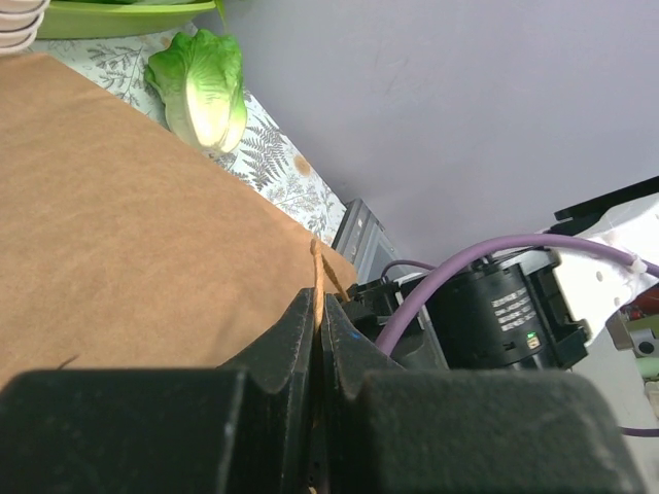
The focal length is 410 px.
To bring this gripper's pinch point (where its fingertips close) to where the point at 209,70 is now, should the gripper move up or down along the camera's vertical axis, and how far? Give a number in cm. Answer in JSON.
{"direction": "up", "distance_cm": 23.6}

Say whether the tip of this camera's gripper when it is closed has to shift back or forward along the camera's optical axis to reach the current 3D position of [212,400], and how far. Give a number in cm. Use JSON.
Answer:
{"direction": "back", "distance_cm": 11.8}

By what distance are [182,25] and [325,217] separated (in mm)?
376

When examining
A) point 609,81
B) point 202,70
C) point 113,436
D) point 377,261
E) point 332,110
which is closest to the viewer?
point 113,436

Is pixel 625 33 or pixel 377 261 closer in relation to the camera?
pixel 625 33

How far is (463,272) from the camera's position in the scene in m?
0.214

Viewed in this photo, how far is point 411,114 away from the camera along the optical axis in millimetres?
677

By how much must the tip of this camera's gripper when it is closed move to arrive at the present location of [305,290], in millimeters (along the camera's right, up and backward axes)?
(-4, 4, 8)

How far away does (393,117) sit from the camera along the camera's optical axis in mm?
688

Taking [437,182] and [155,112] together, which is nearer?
[155,112]

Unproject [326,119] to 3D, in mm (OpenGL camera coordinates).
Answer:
(10, 234, -723)

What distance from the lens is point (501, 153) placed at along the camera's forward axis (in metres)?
0.673

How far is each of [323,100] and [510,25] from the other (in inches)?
11.86

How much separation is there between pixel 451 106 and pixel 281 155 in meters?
0.289

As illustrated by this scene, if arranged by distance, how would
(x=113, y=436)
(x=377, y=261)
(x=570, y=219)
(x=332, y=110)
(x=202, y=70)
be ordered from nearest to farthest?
(x=113, y=436) < (x=570, y=219) < (x=202, y=70) < (x=332, y=110) < (x=377, y=261)

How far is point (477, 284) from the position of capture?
20.8 centimetres

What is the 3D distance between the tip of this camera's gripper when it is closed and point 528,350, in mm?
123

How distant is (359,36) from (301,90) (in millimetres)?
134

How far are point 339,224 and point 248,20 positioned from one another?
0.372 metres

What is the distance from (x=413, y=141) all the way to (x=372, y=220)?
194mm

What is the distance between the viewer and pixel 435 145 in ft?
2.297

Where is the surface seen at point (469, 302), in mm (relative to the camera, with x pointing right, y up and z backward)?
(77, -27, -209)

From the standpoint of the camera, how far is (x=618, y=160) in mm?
625

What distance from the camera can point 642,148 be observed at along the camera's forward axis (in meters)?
0.605

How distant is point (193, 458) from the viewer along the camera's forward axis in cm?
2.9

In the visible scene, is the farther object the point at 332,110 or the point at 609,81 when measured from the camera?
the point at 332,110

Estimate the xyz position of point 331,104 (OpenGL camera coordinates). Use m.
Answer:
(0.017, 0.255, -0.702)
